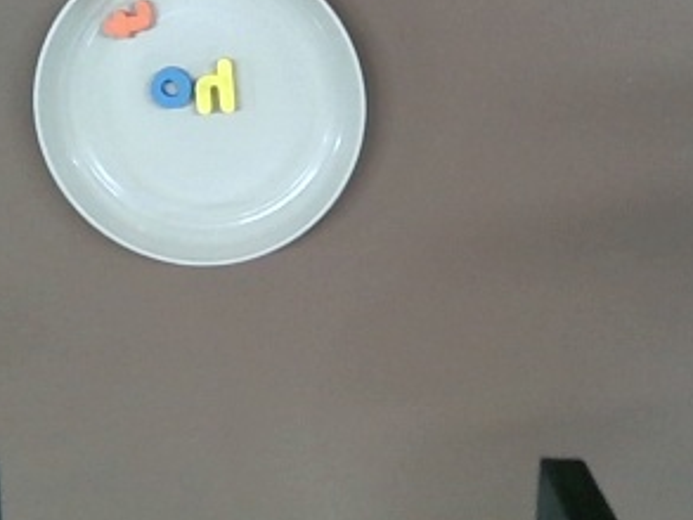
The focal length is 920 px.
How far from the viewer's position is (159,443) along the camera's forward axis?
0.65 m

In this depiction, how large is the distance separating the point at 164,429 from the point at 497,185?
0.28 meters

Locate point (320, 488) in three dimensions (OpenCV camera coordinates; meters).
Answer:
(-0.019, 0.159, 0.670)

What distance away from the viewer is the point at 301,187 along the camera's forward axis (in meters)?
0.58

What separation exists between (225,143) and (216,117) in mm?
18

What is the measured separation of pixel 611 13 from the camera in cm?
55.2

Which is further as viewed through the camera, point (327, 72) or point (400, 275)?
point (400, 275)

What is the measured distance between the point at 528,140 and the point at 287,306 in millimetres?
192

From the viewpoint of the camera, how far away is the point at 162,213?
0.58 meters

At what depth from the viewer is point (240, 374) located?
0.64 metres

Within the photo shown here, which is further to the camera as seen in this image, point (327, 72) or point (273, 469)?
point (273, 469)

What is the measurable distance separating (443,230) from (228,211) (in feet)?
0.46

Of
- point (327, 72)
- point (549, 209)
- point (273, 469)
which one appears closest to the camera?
point (327, 72)

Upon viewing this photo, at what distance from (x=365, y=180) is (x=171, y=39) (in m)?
0.15

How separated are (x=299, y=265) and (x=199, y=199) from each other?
7.9 centimetres

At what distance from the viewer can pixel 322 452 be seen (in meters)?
0.66

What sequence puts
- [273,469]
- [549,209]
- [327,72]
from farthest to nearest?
[273,469] → [549,209] → [327,72]

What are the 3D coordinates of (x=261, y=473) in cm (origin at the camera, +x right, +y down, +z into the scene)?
(-6.0, 14.8, 66.4)

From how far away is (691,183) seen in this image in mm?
595

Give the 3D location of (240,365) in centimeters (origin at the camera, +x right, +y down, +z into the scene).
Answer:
(-7.2, 6.9, 63.2)

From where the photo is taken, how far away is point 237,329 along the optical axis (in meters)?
0.62

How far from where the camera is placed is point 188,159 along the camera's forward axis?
22.57 inches
